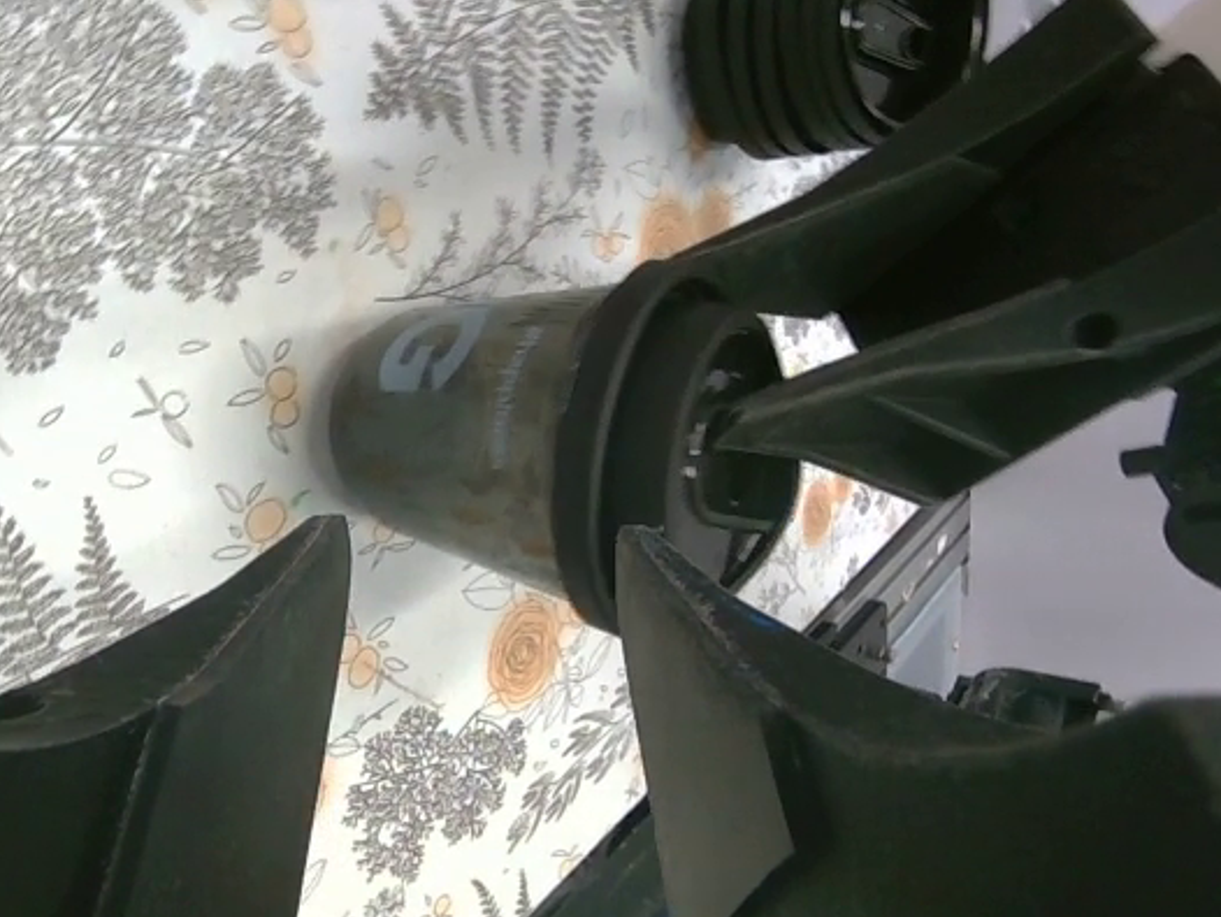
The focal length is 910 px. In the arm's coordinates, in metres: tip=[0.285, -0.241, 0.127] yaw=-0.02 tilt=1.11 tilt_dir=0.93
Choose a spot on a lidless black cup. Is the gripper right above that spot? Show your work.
Lidless black cup: pixel (509, 432)
Where the gripper would land: (146, 486)
Gap right in the picture: about 0.040 m
Gap up in the picture: about 0.015 m
Picture right, in the arm's axes = (cos(yaw), sin(yaw)) = (cos(-0.02), sin(-0.02)) = (1.000, -0.020)
Picture up, in the arm's axes = (-sin(yaw), cos(yaw)) = (0.020, 1.000)
Move = gap right * picture right + gap up * picture up = 0.040 * (1.000, -0.020) + 0.015 * (0.020, 1.000) = (0.040, 0.014) m
New position = tip + move = (0.285, -0.241) + (0.040, 0.014) = (0.325, -0.227) m
Distance to move = sqrt(0.040^2 + 0.014^2) = 0.042 m
Lined up (within 0.02 m)? 0.042 >= 0.02, so no
